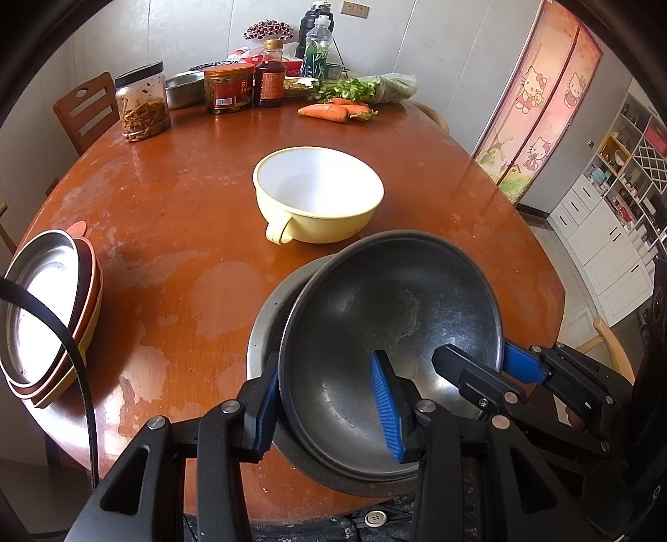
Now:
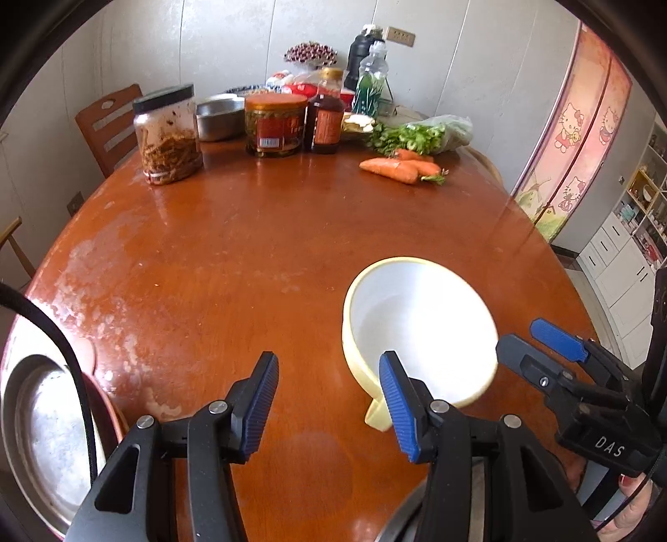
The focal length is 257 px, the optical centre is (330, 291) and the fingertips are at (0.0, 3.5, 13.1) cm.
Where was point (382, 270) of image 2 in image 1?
[290, 155]
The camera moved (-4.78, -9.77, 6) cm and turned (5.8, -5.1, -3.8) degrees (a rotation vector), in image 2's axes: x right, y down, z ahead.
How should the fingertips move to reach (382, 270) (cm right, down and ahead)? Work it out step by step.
Same point in image 1: (290, 155)
Lens distortion: too large to triangulate
Depth ≈ 17.7 cm
Right of the camera = (x - centre x) · depth / focal length = (382 - 330) · 17.7 / 257 = 3.6 cm
Down from the camera = (y - centre y) · depth / focal length = (270 - 291) · 17.7 / 257 = -1.4 cm
From the fingertips = (right, down, depth) - fingertips = (3.6, -1.4, 17.7) - (0.0, 3.5, 13.1) = (3.6, -4.9, 4.6) cm
Between the fingers? no
